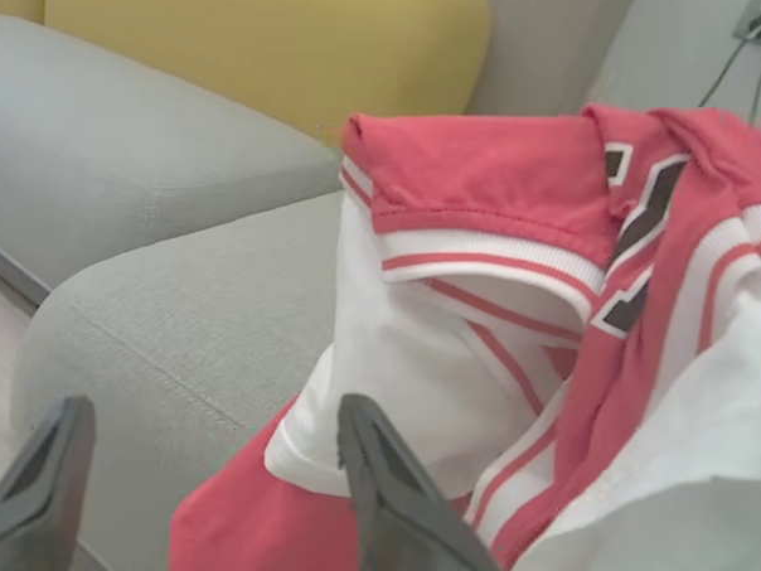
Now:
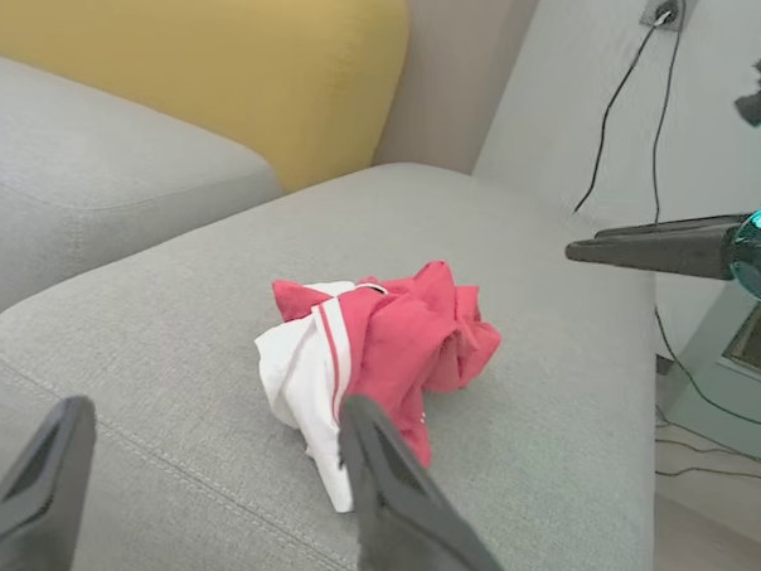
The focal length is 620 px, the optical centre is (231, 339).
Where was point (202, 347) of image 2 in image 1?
[250, 312]
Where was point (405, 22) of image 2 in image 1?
[484, 25]
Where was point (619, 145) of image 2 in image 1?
hidden
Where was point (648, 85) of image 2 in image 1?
[734, 99]
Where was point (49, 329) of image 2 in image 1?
[119, 287]
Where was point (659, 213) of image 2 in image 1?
hidden
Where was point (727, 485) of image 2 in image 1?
out of view
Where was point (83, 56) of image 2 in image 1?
[170, 46]
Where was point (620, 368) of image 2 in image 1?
hidden
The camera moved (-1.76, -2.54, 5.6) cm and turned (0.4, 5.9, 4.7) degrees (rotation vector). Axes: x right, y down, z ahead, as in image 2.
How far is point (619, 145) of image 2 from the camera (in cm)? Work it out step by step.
Same point in image 1: hidden, so can't triangulate
Depth ~ 130.4 cm
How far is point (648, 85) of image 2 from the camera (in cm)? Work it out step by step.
Same point in image 1: (734, 99)
Lens distortion: too large to triangulate
Depth ~ 123.9 cm
